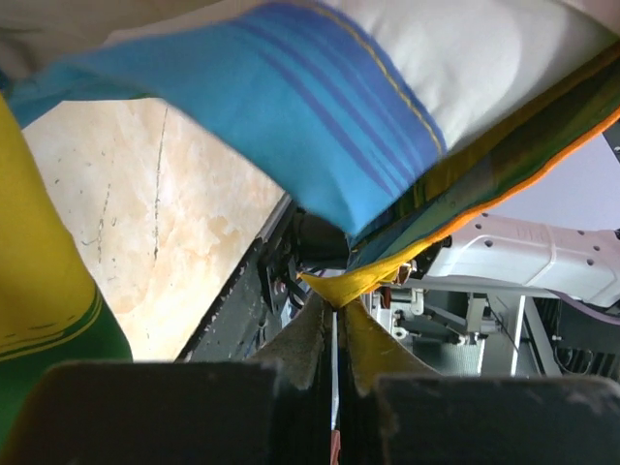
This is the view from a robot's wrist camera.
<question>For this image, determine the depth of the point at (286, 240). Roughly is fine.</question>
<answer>The point at (286, 240) has a depth from the camera of 405 millimeters.</answer>
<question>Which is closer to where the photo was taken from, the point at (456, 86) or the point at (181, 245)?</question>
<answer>Between the point at (456, 86) and the point at (181, 245), the one more in the foreground is the point at (456, 86).</answer>
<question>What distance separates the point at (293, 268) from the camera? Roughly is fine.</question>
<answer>The camera sees the point at (293, 268) at a depth of 423 millimeters.</answer>
